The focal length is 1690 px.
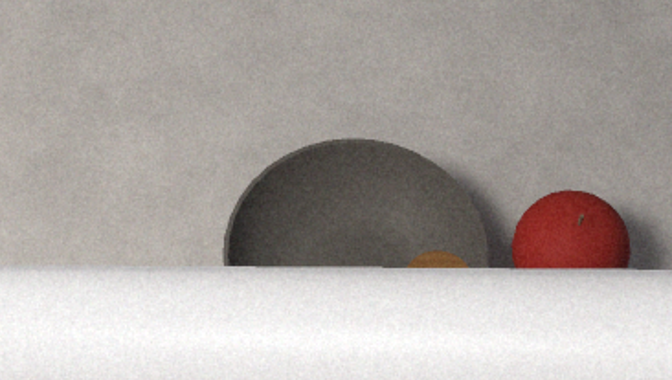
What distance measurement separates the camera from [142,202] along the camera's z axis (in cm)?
108.9

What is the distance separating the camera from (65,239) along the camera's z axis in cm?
107.5

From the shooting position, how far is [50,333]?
20.81 inches

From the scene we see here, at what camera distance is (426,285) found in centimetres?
49.4

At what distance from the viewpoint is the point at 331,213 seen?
42.56 inches

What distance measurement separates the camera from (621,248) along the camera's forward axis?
101.9cm

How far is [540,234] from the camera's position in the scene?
101.6cm
